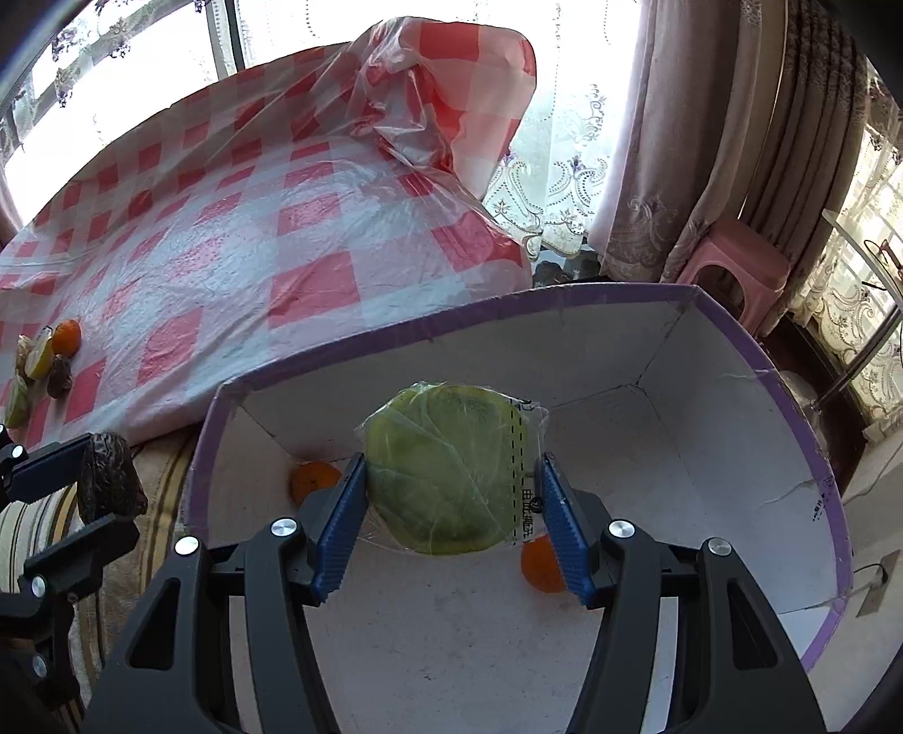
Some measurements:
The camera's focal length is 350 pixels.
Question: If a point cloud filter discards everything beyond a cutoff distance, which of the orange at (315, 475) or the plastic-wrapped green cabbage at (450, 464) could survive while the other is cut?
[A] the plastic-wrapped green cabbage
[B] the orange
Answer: [A] the plastic-wrapped green cabbage

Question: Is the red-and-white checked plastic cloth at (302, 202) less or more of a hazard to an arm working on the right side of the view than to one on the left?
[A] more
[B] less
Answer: [B] less

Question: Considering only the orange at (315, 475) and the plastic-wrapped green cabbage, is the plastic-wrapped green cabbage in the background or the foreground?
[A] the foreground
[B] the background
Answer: [A] the foreground

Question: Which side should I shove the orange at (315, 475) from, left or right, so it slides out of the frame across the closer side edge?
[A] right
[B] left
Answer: [A] right

